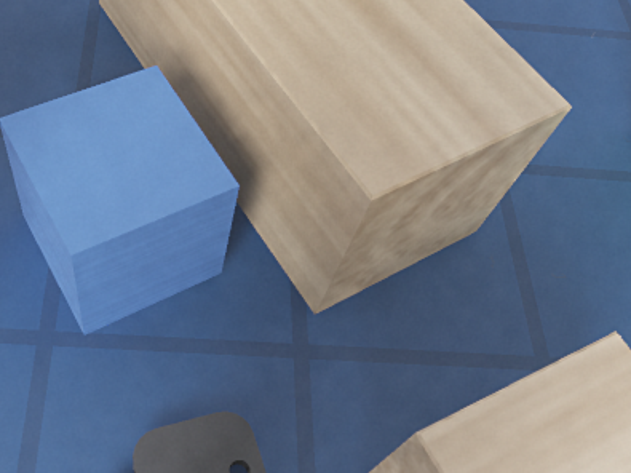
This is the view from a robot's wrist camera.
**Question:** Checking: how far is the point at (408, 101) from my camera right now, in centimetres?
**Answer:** 13.4 centimetres

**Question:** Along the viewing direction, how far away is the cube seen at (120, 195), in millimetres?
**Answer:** 124 millimetres

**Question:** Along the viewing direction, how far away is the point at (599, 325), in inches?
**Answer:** 6.8 inches

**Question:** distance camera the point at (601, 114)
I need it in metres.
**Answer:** 0.211 metres

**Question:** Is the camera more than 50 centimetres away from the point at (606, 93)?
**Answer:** no

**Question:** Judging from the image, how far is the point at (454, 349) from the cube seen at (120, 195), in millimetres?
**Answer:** 82 millimetres

